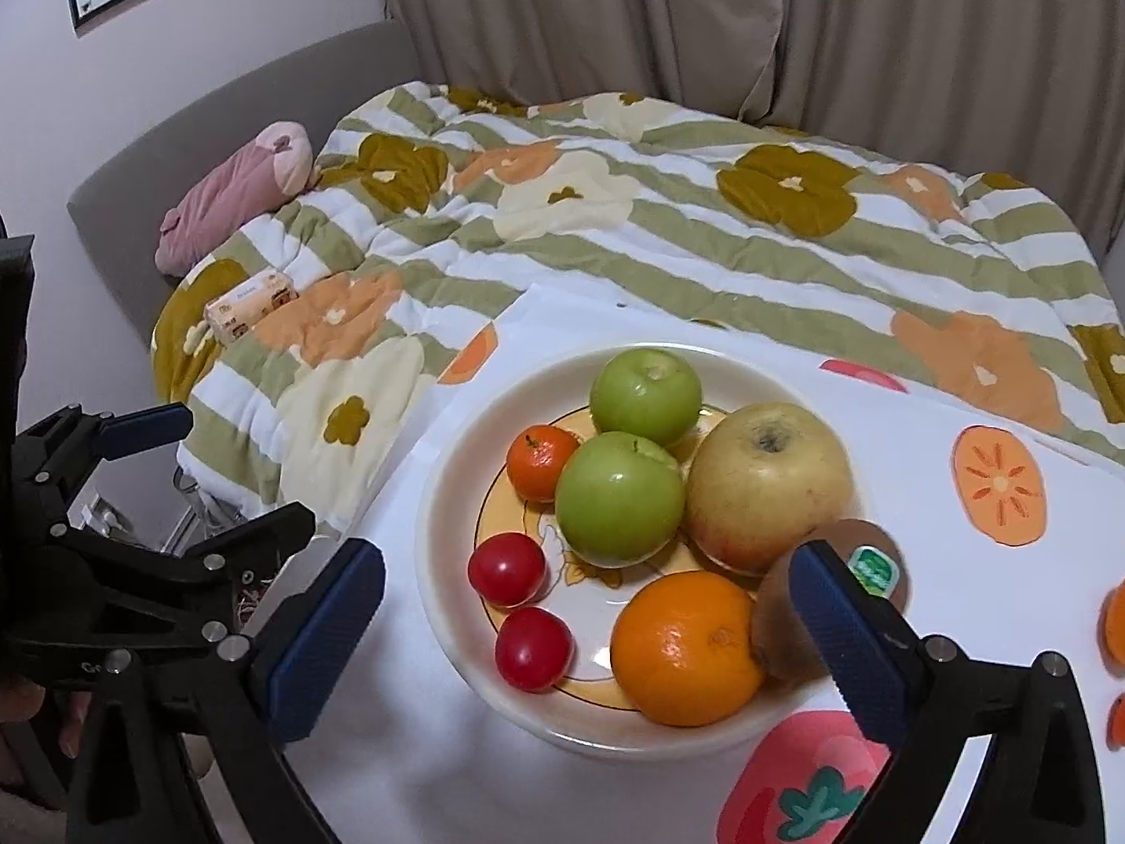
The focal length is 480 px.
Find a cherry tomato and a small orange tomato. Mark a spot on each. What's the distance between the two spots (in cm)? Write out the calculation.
Cherry tomato: pixel (535, 644), depth ≈ 16.2 cm
Small orange tomato: pixel (539, 453), depth ≈ 21.3 cm
Difference across the image ≈ 6.7 cm
Depth difference = 21.3 - 16.2 = 5.1 cm
Straight-line distance = sqrt(difference across the image^2 + depth difference^2) = sqrt(6.7^2 + 5.1^2) = 8.4 cm
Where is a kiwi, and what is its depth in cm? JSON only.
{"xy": [783, 648], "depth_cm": 12.6}
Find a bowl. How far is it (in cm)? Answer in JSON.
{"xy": [469, 502], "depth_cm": 22.3}
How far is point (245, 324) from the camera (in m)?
0.607
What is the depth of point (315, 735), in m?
0.163
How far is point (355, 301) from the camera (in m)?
0.690
